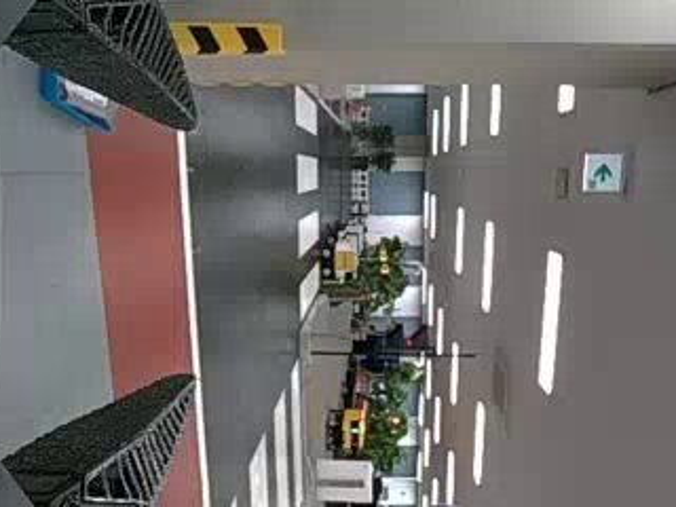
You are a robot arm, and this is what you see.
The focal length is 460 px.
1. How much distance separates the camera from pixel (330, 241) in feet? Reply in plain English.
Approximately 33ft.
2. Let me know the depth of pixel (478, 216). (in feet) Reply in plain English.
About 23ft.
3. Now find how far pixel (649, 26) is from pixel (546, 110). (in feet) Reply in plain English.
~9ft
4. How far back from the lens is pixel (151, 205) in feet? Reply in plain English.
Depth: 8ft.
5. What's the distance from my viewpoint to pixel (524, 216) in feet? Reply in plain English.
15ft from the camera.
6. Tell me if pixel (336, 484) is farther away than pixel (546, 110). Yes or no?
Yes
